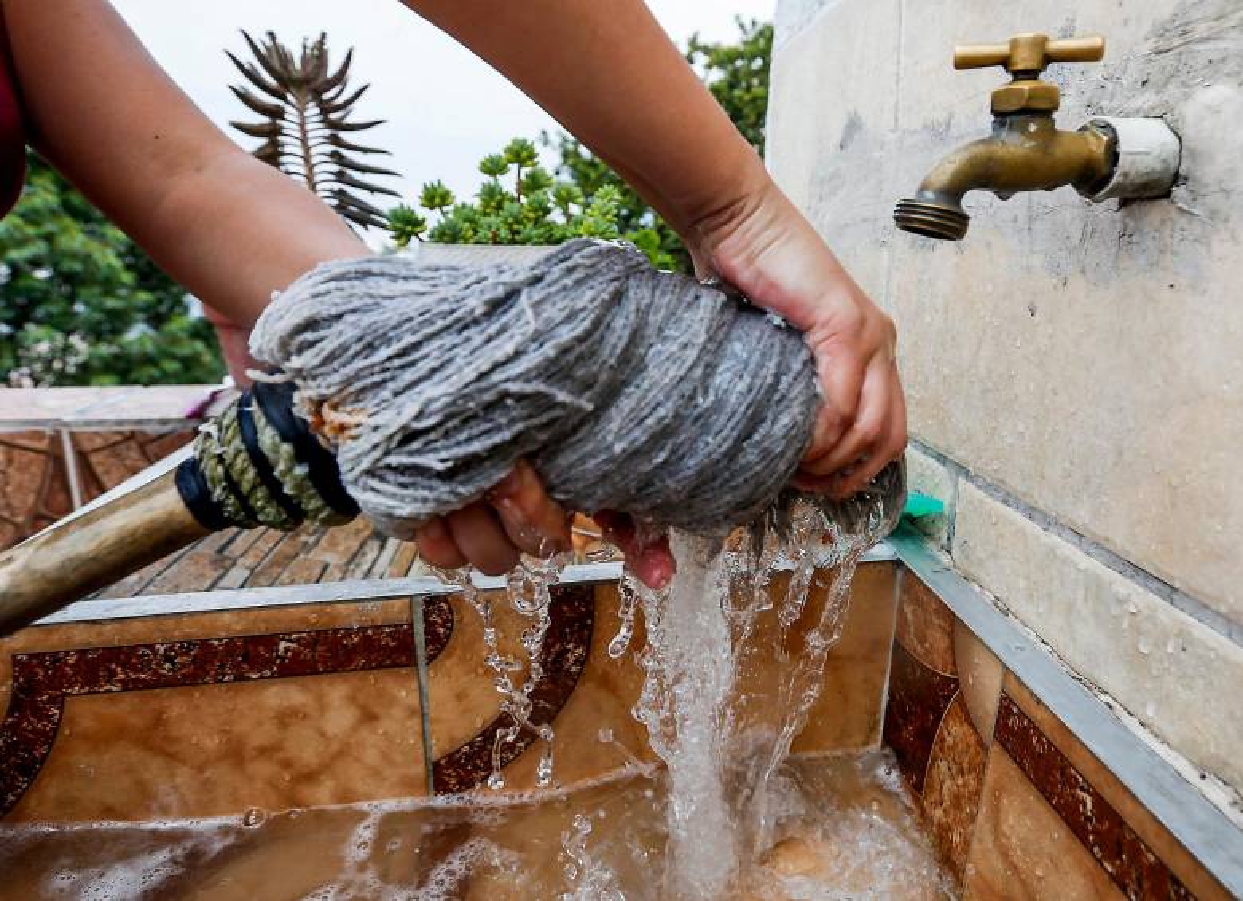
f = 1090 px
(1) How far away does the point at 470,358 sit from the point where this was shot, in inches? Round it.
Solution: 22 in
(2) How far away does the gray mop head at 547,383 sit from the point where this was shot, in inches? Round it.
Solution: 22 in
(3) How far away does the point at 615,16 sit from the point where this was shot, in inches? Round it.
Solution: 23 in
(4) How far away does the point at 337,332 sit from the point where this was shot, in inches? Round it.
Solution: 23 in
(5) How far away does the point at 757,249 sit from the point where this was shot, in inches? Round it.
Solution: 26 in
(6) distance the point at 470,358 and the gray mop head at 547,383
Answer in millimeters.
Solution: 42 mm
